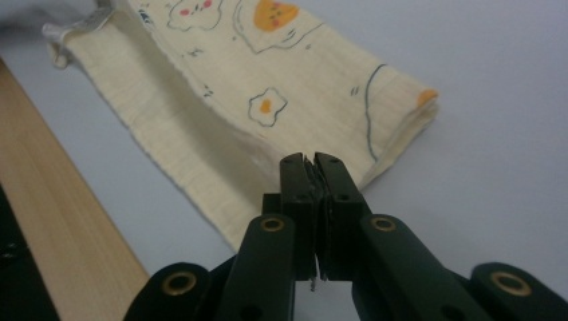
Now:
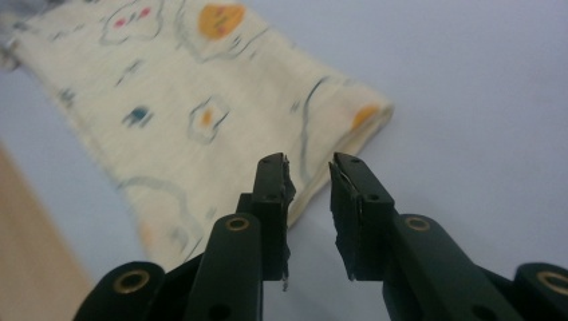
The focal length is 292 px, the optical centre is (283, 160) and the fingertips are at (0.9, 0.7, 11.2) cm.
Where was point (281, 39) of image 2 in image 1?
[336, 32]
